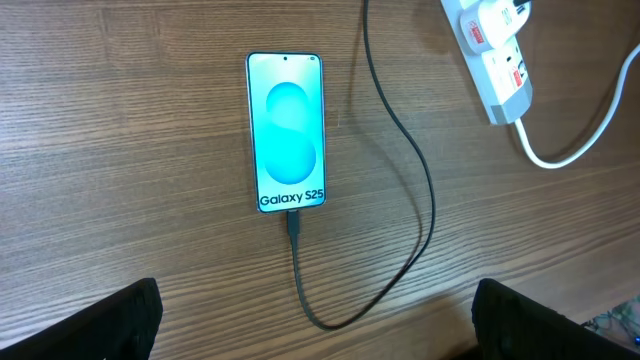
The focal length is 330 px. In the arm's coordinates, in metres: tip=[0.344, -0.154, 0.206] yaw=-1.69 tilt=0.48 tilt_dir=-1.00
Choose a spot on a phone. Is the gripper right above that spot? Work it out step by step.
Phone: at (283, 73)
Spot straight below the gripper: (229, 182)
Offset right in the picture ~ 0.050 m
Offset up in the picture ~ 0.098 m
Picture right, in the arm's axes = (cos(yaw), sin(yaw)) = (cos(-1.69), sin(-1.69)) = (-0.119, -0.993)
Picture up, in the arm's axes = (-sin(yaw), cos(yaw)) = (0.993, -0.119)
Move = offset right * picture right + offset up * picture up = 0.050 * (-0.119, -0.993) + 0.098 * (0.993, -0.119) = (0.091, -0.061) m
Goal = tip + move = (0.344, -0.154) + (0.091, -0.061) = (0.435, -0.215) m
Distance to move = sqrt(0.091**2 + (-0.061)**2) = 0.110 m
Lined up (within 0.02 m)? 0.110 >= 0.02, so no
